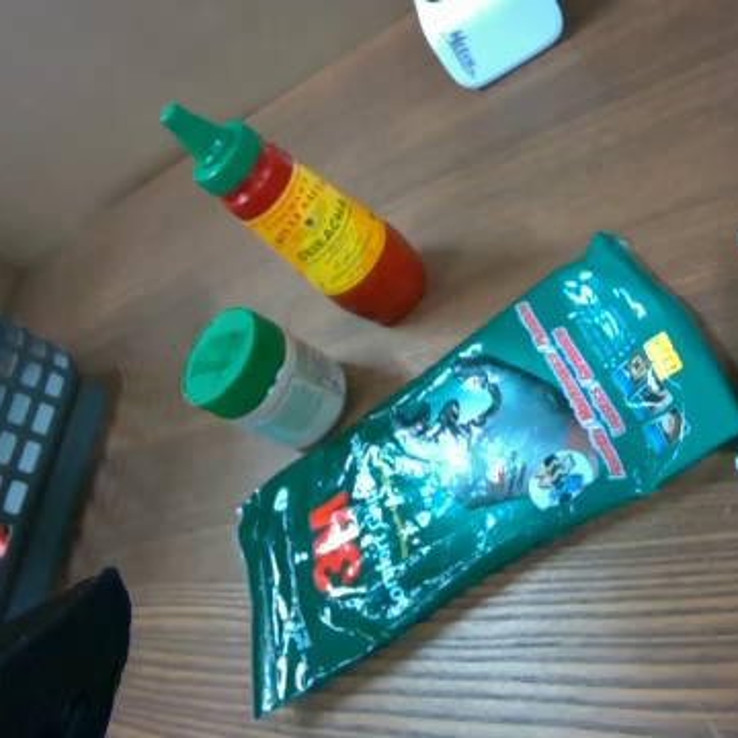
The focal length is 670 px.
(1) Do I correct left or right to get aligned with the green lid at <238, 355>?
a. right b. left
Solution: b.
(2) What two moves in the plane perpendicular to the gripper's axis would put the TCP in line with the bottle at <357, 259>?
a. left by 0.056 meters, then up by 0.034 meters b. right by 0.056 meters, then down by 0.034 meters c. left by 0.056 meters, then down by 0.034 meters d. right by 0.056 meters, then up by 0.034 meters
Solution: c.
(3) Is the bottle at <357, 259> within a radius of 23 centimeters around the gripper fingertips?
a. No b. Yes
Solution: a.
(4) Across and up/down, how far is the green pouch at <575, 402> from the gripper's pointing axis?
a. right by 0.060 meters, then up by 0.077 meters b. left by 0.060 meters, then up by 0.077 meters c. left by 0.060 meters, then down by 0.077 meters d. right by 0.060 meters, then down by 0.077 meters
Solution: d.
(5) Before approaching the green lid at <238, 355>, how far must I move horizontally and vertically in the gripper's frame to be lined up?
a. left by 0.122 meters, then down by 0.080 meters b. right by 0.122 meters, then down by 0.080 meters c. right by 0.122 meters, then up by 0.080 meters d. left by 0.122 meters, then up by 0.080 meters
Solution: a.
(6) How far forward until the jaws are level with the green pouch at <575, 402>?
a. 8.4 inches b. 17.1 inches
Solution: a.
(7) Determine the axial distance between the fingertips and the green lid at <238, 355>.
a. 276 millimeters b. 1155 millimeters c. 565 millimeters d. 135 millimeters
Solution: a.
